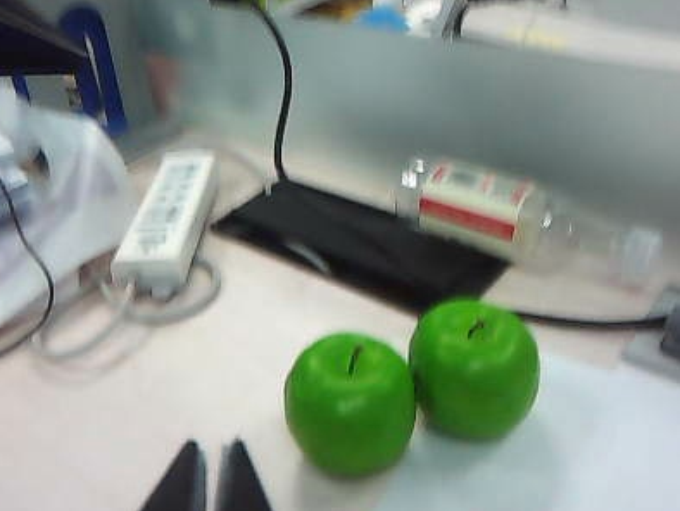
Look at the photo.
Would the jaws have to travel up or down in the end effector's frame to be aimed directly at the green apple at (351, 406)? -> down
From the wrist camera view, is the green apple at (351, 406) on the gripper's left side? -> no
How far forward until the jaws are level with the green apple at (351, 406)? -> 24.2 cm
